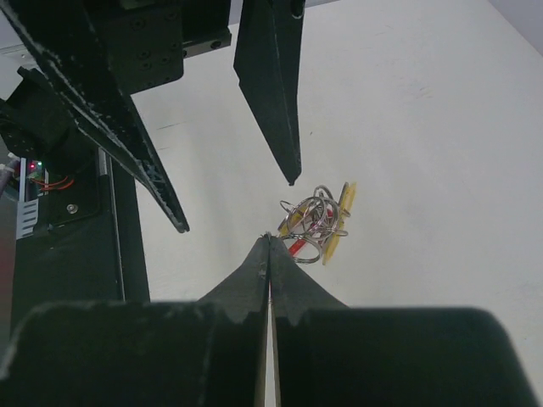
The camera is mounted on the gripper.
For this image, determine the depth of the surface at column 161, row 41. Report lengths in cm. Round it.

Roughly 15 cm from the viewpoint.

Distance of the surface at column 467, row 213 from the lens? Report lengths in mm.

The depth is 441 mm.

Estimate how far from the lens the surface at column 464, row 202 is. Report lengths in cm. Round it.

It's 45 cm away.

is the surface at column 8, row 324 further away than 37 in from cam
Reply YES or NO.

NO

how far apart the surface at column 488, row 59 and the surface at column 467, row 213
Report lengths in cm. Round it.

The distance is about 31 cm.

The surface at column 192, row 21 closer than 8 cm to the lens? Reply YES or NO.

NO

